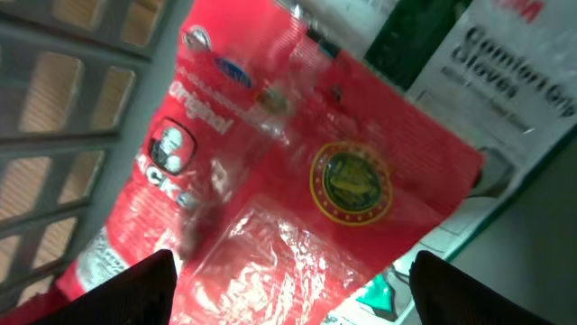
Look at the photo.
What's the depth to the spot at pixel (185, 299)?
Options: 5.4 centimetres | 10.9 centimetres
10.9 centimetres
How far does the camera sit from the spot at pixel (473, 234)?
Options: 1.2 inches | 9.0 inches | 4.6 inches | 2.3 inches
4.6 inches
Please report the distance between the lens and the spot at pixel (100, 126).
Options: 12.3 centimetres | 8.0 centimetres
12.3 centimetres
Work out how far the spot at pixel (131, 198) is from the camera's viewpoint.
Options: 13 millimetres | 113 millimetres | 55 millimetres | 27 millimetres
113 millimetres
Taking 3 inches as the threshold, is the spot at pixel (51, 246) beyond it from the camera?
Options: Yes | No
Yes
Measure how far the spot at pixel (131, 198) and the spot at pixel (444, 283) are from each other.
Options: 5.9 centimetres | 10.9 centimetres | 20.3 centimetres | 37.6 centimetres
10.9 centimetres
